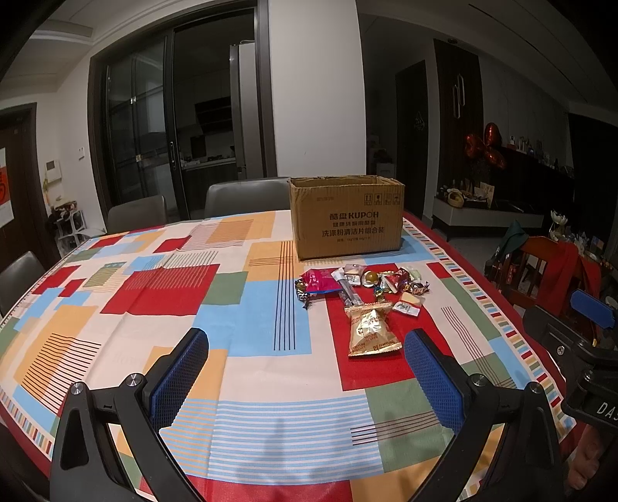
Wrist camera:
Query: Find the distance between the spot at 327,81 and the spot at 207,199. In mm, please. A rough figure will do. Just the number.
Result: 1089
Query: Depth of the spot at 437,190 from the viewer, in mm? A rough figure will do. Just the number.
Result: 2335
Query: How far away does the spot at 264,70 sit from the point where this was shot, in mm? A rough figure will do. Just the number.
Result: 1125
Query: how far away is the spot at 387,170 from the camera in this shot
In mm, please. A rough figure will do. Just the number.
Result: 3408
Query: What is the distance between the camera and the spot at 288,148, in mm? A rough figure will do. Just the number.
Result: 1406
Query: 400 mm — is the spot at 207,199 closer than that to the camera? Yes or no?
Result: No
Query: which one is more distant the spot at 254,277 or the spot at 327,81
Result: spot at 327,81
